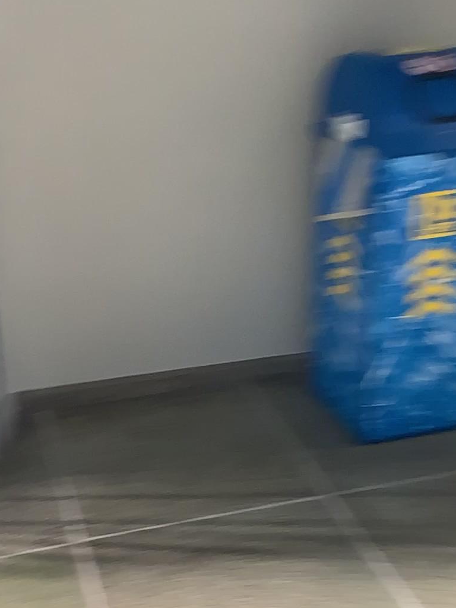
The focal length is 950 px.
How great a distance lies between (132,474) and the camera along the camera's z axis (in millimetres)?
2613

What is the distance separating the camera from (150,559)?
2.28m

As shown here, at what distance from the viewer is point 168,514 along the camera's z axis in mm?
2441

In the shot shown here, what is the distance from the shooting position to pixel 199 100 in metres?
2.76

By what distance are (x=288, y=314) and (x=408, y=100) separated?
0.93 m

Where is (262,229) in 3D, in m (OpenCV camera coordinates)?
(0.10, -0.23, 2.97)

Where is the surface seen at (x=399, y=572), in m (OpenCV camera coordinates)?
(0.40, 0.63, 2.24)

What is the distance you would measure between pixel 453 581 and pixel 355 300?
82cm

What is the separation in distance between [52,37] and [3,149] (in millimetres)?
337

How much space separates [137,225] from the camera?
2844 mm

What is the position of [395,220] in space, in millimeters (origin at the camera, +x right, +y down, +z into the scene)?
(437, -218, 2516)

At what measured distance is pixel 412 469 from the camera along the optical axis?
264 centimetres

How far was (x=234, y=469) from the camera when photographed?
264 centimetres

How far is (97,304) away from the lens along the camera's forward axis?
114 inches

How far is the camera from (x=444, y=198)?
253 centimetres
